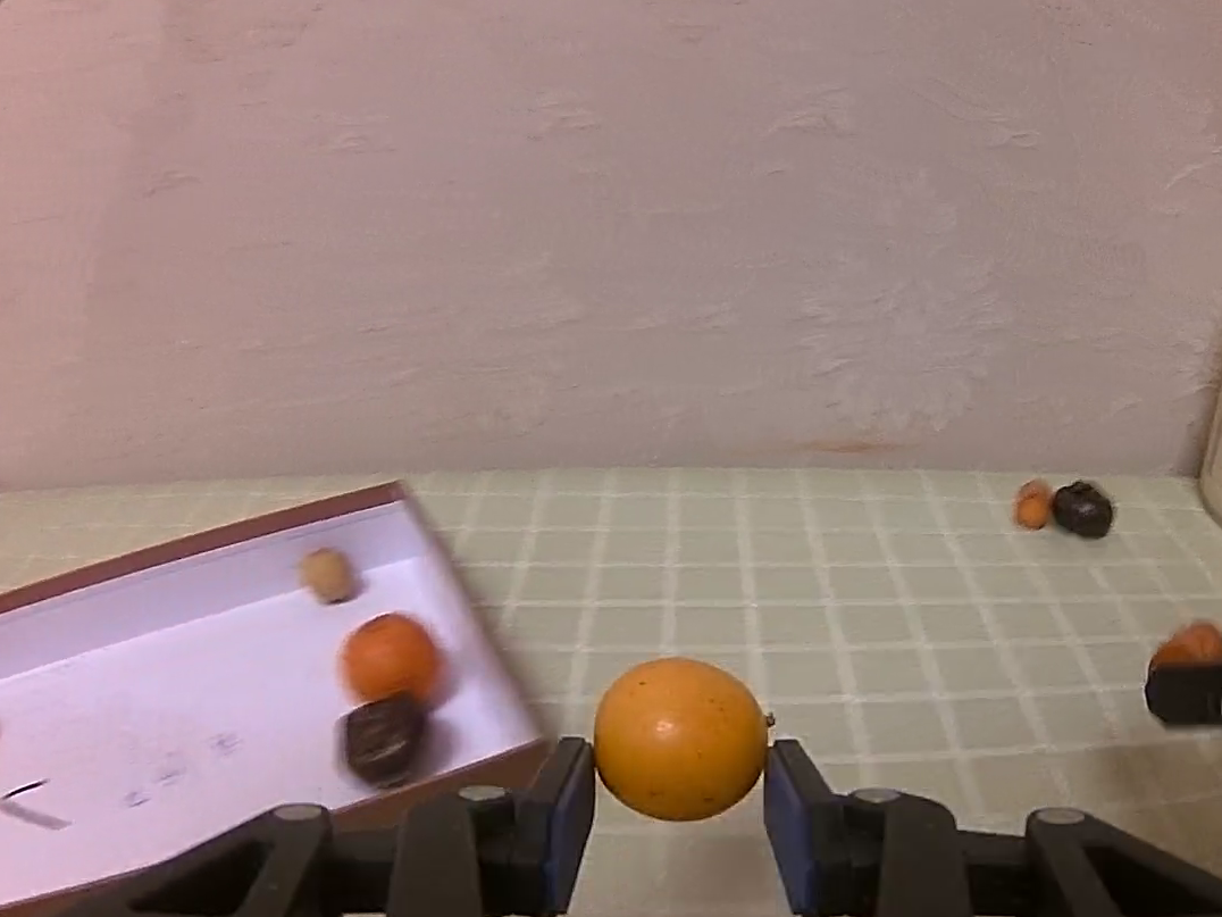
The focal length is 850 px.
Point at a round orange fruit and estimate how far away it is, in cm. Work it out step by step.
Position in the image: (681, 755)
Opposite edges: (681, 657), (681, 822)
Apparent size = 822 - 657 = 165 px
Physical size ≈ 3.0 cm
Distance = focal length × physical size / apparent size = 850 × 3.0 / 165 = 15.5 cm
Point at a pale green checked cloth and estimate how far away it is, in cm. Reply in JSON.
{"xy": [931, 607], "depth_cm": 39.3}
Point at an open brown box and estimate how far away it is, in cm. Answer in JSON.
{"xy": [211, 678], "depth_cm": 33.8}
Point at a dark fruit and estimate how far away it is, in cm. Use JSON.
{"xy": [383, 740], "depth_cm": 28.0}
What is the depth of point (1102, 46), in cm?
39.7
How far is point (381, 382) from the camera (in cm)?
50.8
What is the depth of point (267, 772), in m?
0.29
